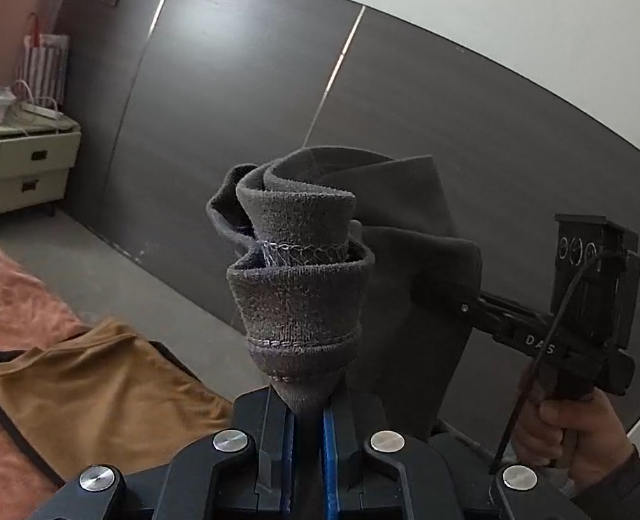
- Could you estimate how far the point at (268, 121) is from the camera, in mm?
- Maybe 1327 mm.
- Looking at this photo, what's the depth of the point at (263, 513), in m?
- It's 0.069 m away.
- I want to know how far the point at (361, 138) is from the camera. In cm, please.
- That's 125.3 cm.
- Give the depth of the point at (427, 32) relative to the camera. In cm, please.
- Close to 111.0 cm.
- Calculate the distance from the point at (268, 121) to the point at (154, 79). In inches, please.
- Approximately 19.9 in.
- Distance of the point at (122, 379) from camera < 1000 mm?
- Yes.
